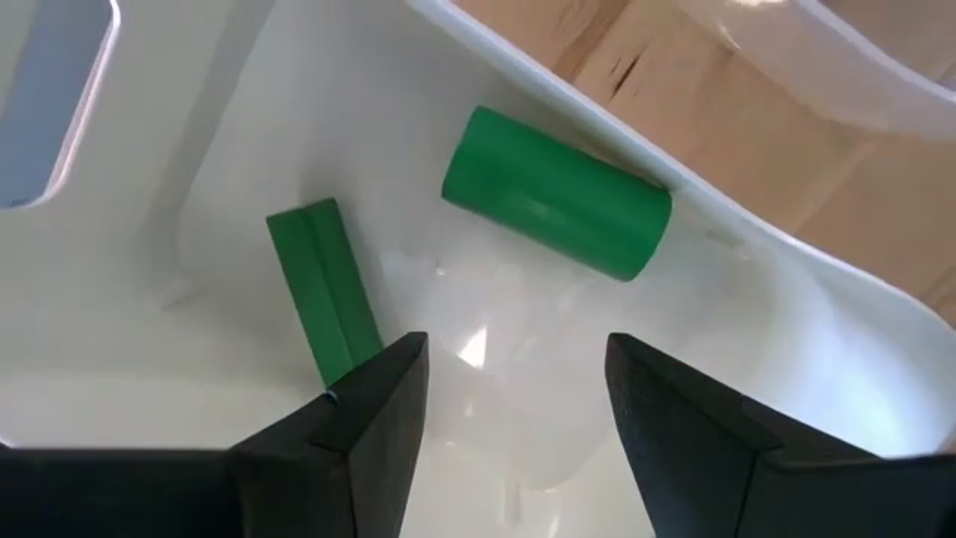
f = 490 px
- Looking through the camera, which side of the green cylinder at (x=529, y=181) does the green block at (x=306, y=230) not sit on, right or left?
- Right.
- Starting at the green block at (x=306, y=230) in the picture, which direction, right or left, leads horizontally to the green cylinder at (x=529, y=181)?
- Right.
